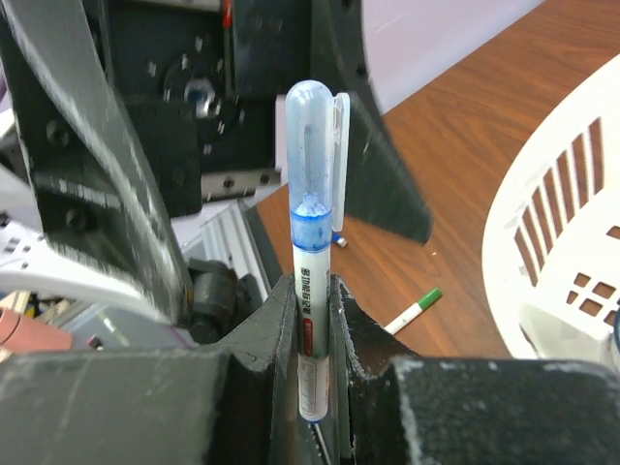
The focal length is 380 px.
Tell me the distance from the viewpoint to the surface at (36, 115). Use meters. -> roughly 0.119 m
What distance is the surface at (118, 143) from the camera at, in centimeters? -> roughly 9.6 cm
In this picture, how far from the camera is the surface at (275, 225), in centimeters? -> roughly 66.3 cm
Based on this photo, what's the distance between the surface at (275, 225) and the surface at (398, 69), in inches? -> roughly 14.0 in
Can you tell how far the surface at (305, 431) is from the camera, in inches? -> roughly 16.9 in
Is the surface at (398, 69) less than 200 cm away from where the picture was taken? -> yes
